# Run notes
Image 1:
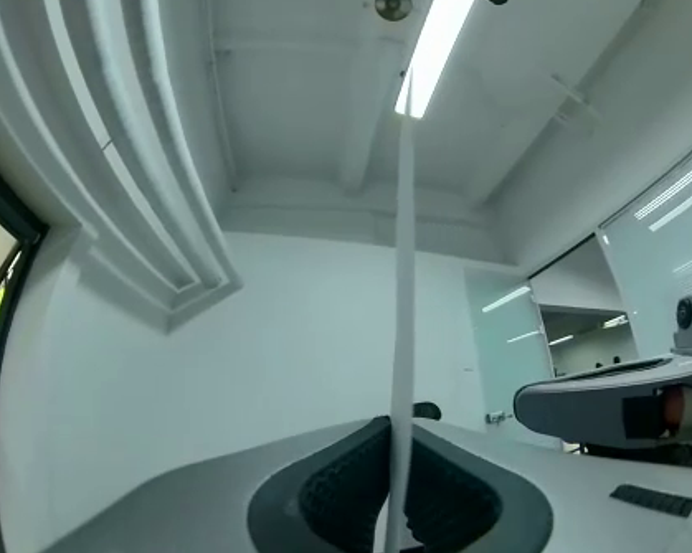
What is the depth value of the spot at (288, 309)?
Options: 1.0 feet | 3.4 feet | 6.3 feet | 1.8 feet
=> 6.3 feet
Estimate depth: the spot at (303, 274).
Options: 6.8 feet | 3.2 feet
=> 6.8 feet
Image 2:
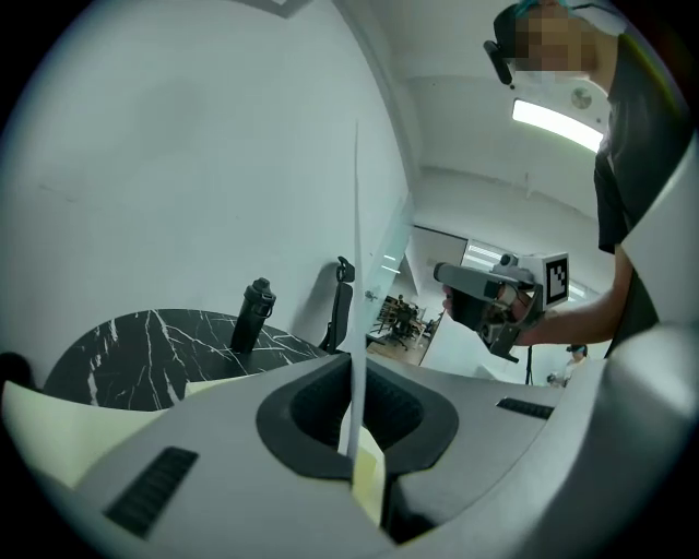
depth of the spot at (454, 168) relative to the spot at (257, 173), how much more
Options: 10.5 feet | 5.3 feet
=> 5.3 feet
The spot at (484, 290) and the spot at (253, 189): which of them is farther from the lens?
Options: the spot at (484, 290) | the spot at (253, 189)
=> the spot at (253, 189)
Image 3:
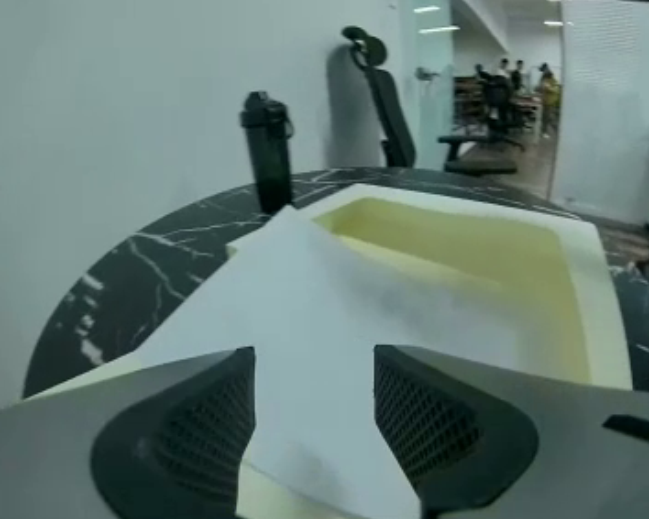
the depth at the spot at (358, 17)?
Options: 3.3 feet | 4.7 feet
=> 3.3 feet
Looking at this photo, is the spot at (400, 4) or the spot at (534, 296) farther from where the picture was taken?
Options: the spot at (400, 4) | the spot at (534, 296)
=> the spot at (400, 4)
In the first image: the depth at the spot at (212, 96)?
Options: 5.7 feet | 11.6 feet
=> 5.7 feet
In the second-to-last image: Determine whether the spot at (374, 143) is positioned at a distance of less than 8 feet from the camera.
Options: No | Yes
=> Yes
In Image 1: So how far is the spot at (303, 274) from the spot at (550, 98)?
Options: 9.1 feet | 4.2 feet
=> 9.1 feet
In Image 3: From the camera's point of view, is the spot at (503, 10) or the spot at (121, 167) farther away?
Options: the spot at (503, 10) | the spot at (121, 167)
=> the spot at (503, 10)
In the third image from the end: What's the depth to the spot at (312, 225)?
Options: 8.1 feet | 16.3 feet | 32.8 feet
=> 8.1 feet
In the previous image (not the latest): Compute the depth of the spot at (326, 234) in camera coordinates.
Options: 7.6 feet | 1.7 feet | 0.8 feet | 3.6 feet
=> 3.6 feet
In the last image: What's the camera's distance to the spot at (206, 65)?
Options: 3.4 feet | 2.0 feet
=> 2.0 feet
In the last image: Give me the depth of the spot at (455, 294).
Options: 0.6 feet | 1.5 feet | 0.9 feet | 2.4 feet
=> 0.9 feet
